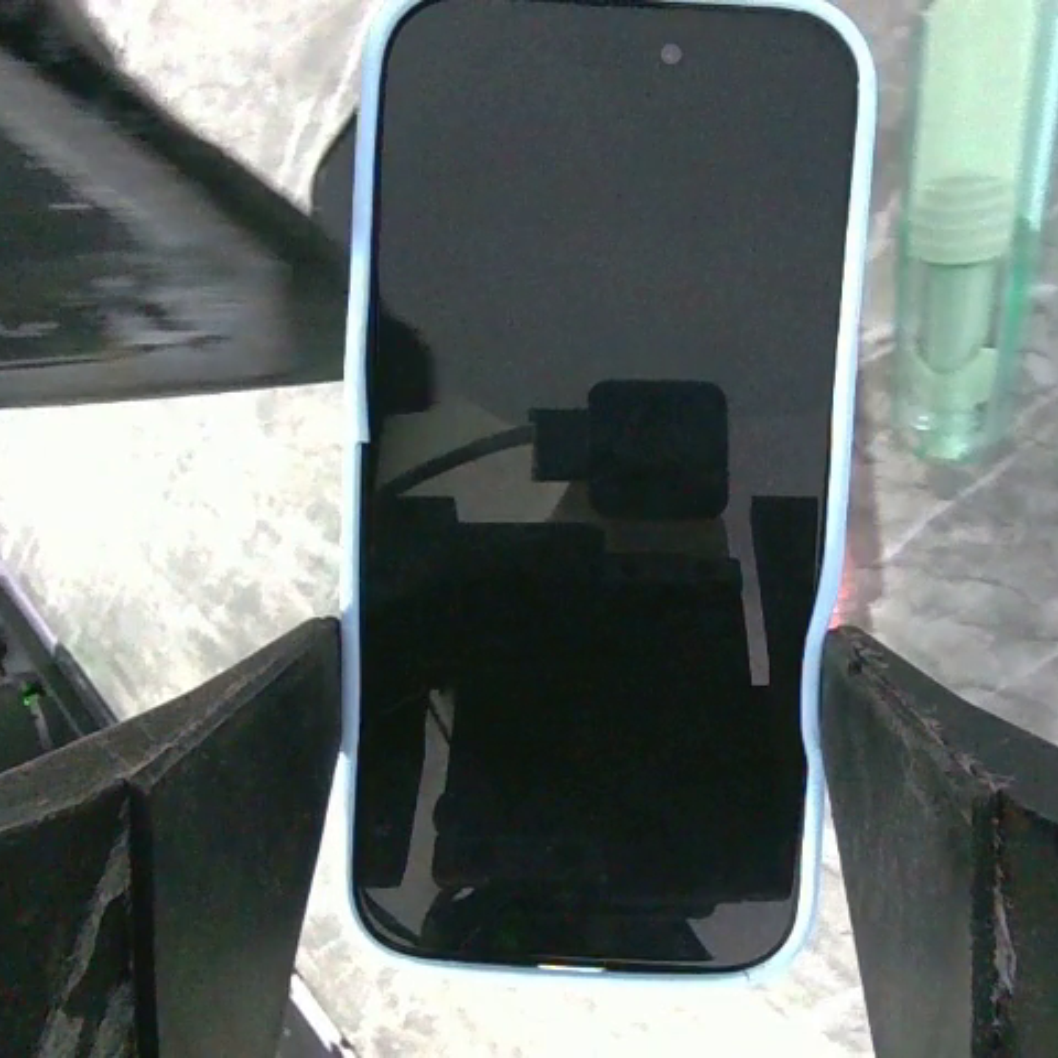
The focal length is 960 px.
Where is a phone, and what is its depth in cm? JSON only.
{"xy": [611, 236], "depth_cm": 13.5}
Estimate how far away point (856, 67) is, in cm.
13.0
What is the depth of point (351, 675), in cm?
14.1
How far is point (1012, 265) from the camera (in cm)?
16.7
